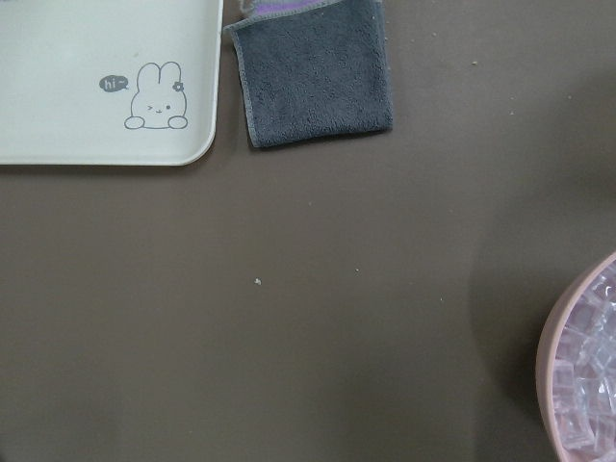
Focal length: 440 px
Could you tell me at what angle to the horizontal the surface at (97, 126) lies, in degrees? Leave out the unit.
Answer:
1
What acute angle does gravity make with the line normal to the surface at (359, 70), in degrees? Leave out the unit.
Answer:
1
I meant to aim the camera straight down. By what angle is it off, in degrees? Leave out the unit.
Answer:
10
